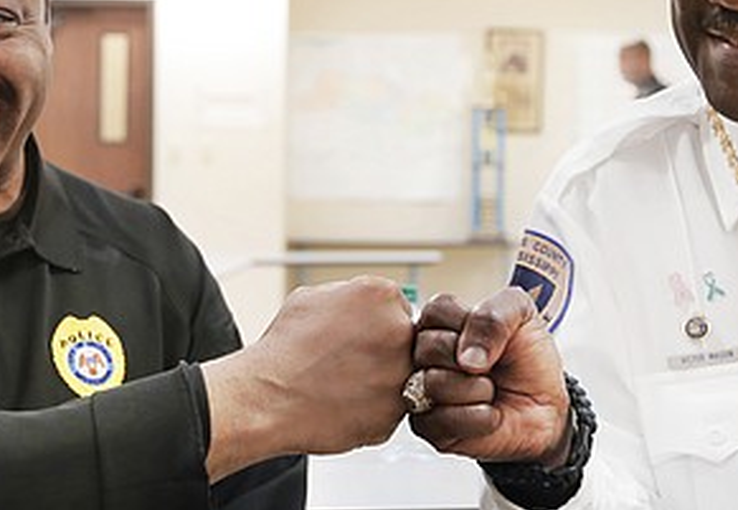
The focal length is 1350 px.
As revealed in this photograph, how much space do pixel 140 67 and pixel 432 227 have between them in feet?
7.52

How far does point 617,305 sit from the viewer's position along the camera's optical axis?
1.41m

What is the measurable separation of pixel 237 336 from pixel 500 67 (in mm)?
8126

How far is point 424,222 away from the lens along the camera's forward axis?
30.6ft

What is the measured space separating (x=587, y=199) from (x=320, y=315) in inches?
19.6

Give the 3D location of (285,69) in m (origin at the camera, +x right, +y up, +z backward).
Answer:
(-0.54, 1.19, -8.67)

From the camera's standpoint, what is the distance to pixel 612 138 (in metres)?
1.48

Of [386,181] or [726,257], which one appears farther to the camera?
[386,181]

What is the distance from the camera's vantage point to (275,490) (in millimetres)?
1311

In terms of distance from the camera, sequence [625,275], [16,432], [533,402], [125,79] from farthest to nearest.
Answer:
[125,79] → [625,275] → [533,402] → [16,432]

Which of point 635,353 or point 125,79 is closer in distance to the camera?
point 635,353

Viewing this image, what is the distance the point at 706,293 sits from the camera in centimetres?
139

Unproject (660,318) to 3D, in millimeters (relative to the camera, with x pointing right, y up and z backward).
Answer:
(297, -64, -1393)

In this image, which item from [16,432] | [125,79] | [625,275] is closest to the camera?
[16,432]

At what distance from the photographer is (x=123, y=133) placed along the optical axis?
8567mm

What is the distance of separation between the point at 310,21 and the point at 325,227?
1422 millimetres

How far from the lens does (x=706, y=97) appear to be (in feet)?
4.69

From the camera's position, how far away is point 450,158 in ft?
30.5

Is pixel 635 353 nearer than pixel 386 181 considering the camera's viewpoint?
Yes

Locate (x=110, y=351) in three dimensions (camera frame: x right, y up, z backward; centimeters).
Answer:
(-25, -9, -130)

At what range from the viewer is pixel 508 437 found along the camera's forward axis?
118cm

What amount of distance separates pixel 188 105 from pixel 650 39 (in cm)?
324

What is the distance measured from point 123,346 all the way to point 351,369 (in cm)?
34
